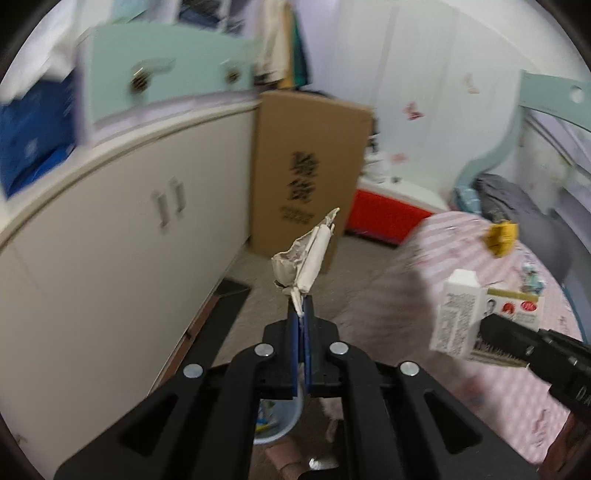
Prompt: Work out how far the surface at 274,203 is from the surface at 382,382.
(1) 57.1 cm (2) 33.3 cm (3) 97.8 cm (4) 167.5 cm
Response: 3

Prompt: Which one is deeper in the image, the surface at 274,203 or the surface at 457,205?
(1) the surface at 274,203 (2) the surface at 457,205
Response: 2

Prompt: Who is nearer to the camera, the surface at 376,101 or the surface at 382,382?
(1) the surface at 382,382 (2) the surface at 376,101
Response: 1

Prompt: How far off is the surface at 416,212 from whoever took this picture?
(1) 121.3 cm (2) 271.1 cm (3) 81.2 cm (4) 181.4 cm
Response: 1

